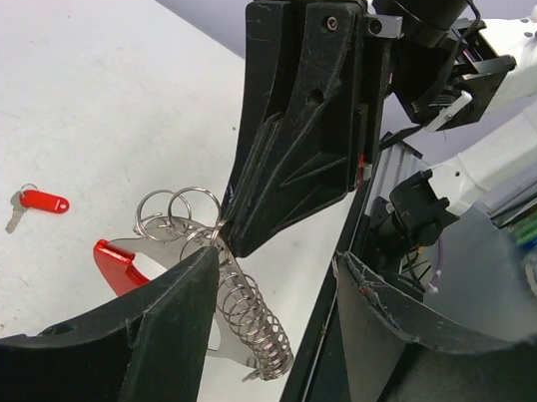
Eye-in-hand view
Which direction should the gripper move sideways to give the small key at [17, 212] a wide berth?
Right.
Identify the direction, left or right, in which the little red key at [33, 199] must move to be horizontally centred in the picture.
Right.
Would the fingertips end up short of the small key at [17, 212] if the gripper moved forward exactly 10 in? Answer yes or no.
No.
